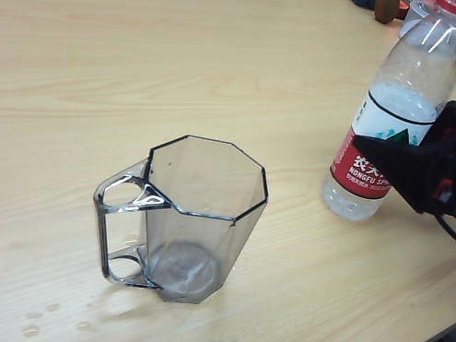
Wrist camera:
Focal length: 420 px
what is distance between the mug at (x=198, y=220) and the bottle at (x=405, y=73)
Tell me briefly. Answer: Straight line: 21.8 cm.
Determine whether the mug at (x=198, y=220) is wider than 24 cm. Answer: No.
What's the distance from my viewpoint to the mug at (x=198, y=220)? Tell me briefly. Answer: It's about 24.8 cm away.
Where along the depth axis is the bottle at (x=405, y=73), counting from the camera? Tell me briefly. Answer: Estimated at 34.7 cm.
